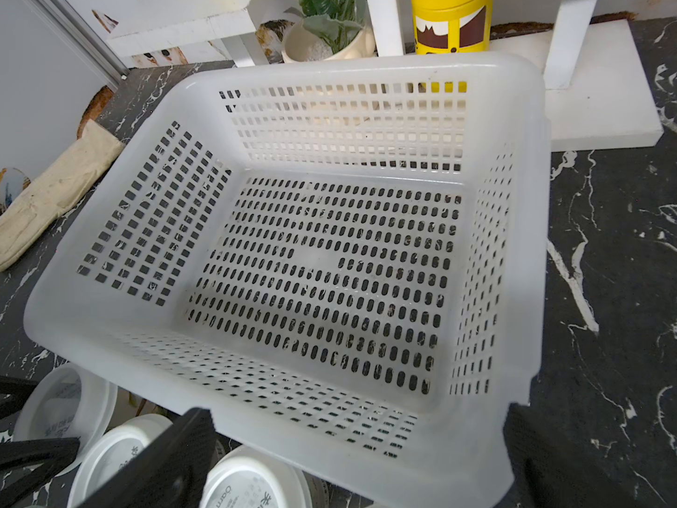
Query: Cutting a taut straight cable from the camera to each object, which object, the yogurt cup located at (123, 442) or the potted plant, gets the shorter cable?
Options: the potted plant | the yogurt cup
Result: the yogurt cup
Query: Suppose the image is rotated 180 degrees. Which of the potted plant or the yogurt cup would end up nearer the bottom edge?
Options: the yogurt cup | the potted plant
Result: the potted plant
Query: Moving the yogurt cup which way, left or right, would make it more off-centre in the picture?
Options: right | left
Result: left
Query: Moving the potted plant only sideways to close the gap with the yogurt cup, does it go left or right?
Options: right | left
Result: left
